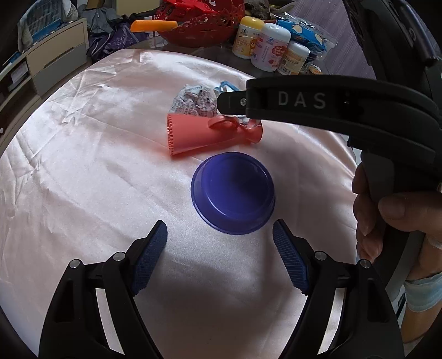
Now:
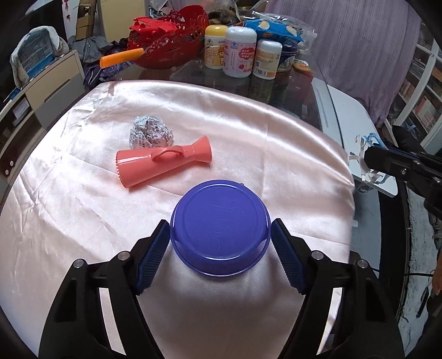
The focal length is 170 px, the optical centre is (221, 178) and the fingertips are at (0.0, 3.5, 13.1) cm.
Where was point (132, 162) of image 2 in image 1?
[189, 129]
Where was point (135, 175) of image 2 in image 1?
[186, 141]
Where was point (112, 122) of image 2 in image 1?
[142, 87]
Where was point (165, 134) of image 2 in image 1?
[214, 108]
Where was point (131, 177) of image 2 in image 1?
[183, 142]
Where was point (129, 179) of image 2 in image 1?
[178, 145]
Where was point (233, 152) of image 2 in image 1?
[272, 139]
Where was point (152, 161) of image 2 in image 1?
[210, 128]
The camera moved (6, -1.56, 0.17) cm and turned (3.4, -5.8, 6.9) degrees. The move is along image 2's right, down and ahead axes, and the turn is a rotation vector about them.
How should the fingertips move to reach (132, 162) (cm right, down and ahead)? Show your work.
In image 1: (189, 129)
Lens distortion: too large to triangulate
Depth by eye ~ 13.4 cm
Right of the camera ~ -7.8 cm
Down from the camera ~ -1.3 cm
From the fingertips = (right, down, depth) - fingertips = (-7.8, -1.3, 13.4) - (0.0, 3.5, 13.1) = (-7.8, -4.8, 0.3) cm
Between the fingers? no
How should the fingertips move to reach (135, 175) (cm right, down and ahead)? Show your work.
In image 1: (186, 141)
Lens distortion: too large to triangulate
Depth by eye ~ 13.5 cm
Right of the camera ~ -7.5 cm
Down from the camera ~ -0.2 cm
From the fingertips = (right, down, depth) - fingertips = (-7.5, -0.2, 13.5) - (0.0, 3.5, 13.1) = (-7.5, -3.7, 0.4) cm
Between the fingers? no
